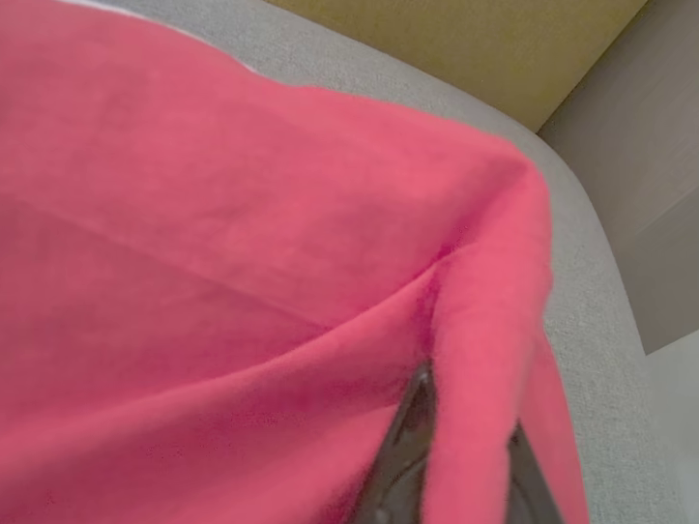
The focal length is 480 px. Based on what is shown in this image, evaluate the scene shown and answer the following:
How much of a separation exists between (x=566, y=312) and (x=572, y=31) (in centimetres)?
26.7

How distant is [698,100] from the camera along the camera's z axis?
0.332m

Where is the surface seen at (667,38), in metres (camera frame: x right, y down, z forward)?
(0.254, -0.184, 0.368)

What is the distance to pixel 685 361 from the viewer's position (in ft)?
1.712

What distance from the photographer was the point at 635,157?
37.7cm

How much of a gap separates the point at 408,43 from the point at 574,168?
18.6cm

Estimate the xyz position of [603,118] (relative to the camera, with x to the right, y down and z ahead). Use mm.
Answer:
(228, -132, 417)

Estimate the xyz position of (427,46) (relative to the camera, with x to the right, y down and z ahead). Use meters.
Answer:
(0.065, -0.172, 0.407)

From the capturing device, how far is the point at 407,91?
13.37 inches

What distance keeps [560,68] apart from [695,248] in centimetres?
20.1

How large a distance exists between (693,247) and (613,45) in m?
0.195

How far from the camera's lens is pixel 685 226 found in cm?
34.8

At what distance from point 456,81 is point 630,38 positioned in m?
0.156

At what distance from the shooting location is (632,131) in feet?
1.260

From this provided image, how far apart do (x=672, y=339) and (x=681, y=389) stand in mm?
64

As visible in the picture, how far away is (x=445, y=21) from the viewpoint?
39.0 cm

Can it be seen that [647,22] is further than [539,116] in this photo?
No

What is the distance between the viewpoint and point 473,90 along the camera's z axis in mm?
439

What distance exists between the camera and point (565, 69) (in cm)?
42.5
